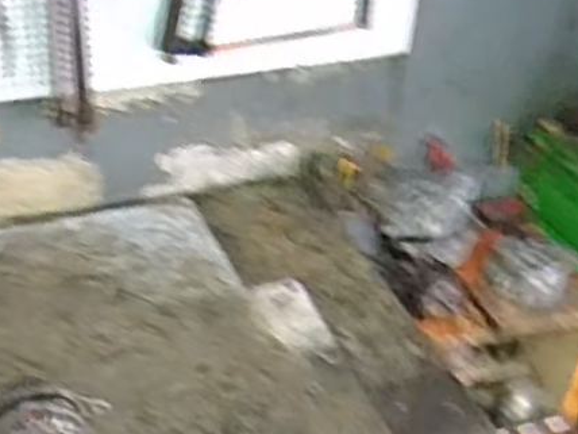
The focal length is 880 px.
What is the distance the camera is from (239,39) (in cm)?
154.3

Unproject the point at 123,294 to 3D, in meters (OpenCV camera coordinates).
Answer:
(-0.277, 0.129, 1.467)

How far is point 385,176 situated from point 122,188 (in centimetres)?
56.7

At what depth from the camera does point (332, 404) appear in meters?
1.294

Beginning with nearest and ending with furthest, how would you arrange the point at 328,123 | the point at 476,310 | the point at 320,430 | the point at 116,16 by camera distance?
the point at 320,430 → the point at 116,16 → the point at 476,310 → the point at 328,123

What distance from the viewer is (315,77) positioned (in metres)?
1.753

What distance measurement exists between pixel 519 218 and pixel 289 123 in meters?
0.569

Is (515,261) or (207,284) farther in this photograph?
(515,261)

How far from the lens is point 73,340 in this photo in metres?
1.360

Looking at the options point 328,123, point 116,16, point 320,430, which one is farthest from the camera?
point 328,123

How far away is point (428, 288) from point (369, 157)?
0.419 metres

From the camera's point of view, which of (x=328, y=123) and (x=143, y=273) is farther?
(x=328, y=123)

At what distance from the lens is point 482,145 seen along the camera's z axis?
1950 mm

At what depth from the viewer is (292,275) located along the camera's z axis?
5.048 feet

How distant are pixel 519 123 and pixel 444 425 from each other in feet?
2.907

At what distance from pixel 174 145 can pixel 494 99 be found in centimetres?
70.0

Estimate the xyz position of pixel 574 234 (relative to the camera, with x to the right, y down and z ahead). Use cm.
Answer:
(60.9, 3.8, 188.0)

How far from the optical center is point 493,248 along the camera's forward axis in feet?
5.467

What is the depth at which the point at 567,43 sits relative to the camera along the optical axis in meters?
1.880

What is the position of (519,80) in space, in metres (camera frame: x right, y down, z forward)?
(0.494, -0.292, 1.890)

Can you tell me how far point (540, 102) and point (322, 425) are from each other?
1.021 m

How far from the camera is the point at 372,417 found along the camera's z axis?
1272 millimetres
